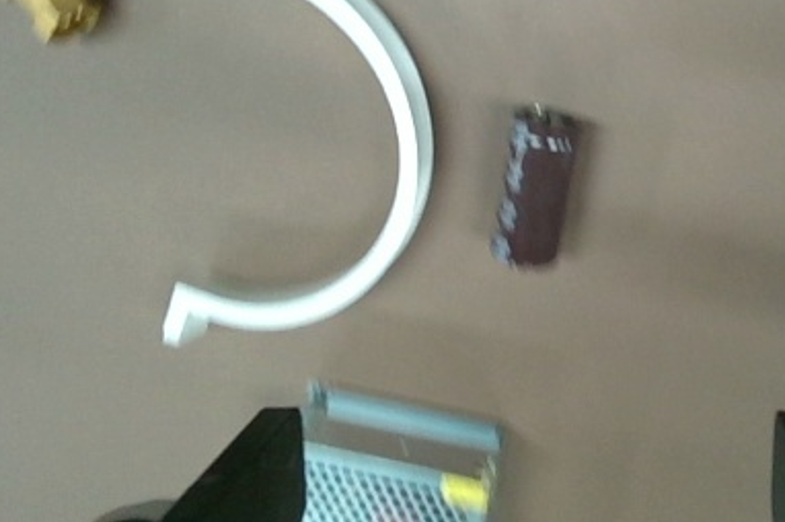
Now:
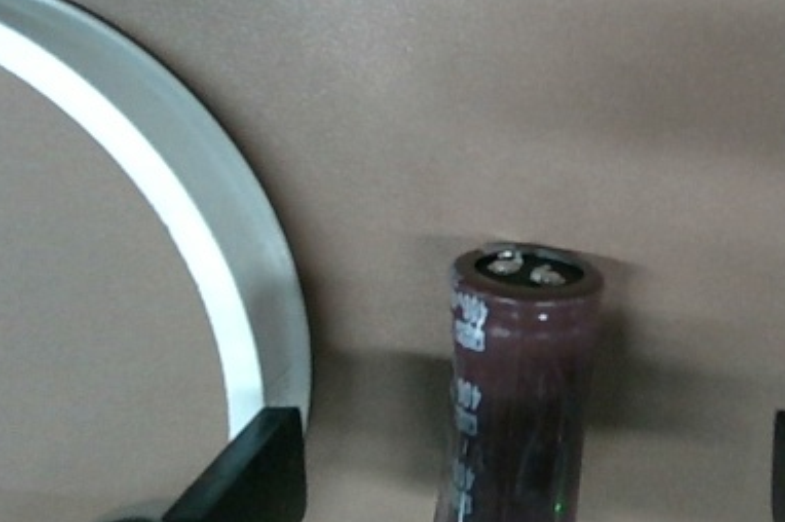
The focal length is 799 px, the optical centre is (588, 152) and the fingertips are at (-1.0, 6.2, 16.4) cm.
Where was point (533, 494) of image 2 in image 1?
[543, 221]
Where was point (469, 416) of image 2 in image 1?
[516, 183]
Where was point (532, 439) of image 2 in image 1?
[545, 196]
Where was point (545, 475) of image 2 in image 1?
[550, 214]
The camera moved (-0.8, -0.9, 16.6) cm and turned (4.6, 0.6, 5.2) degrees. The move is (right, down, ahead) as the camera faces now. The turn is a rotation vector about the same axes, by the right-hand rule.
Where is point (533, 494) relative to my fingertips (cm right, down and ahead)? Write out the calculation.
Match in image 1: (543, 221)
Lens distortion: small
With the camera's turn undone = (543, 221) rotated by (-4.6, -0.6, -5.2) degrees = (544, 290)
Parallax in y = 290 - 494 = -204 px
Pixels from centre = 290 - 152 = 138 px
Depth = (focal length * move down - pixels from centre * move ahead) / parallax = (799 * (-0.9) - 138 * 16.6) / (-204) = (-719.1 - 2290.8) / (-204) = -3009.9 / (-204) = 14.8 cm
Right of the camera = (x - centre x) * depth / focal length = (533 - 588) * 14.8 / 799 = -1.0 cm
Down from the camera = (y - centre y) * depth / focal length = (494 - 152) * 14.8 / 799 = 6.3 cm
Offset = (right, down, depth) - fingertips = (-1.0, 6.3, 14.8) - (-1.0, 6.2, 16.4) = (0.0, 0.1, -1.6) cm
Is that point where the fingertips would close? yes
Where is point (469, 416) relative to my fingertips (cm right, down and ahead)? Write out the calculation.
Match in image 1: (516, 183)
Lens distortion: small
With the camera's turn undone = (516, 183) rotated by (-4.6, -0.6, -5.2) degrees = (513, 254)
Parallax in y = 254 - 416 = -162 px
Pixels from centre = 254 - 152 = 102 px
Depth = (focal length * move down - pixels from centre * move ahead) / parallax = (799 * (-0.9) - 102 * 16.6) / (-162) = (-719.1 - 1693.2) / (-162) = -2412.3 / (-162) = 14.9 cm
Right of the camera = (x - centre x) * depth / focal length = (469 - 588) * 14.9 / 799 = -2.2 cm
Down from the camera = (y - centre y) * depth / focal length = (416 - 152) * 14.9 / 799 = 4.9 cm
Offset = (right, down, depth) - fingertips = (-2.2, 4.9, 14.9) - (-1.0, 6.2, 16.4) = (-1.2, -1.3, -1.5) cm
Is that point where the fingertips would close? maybe
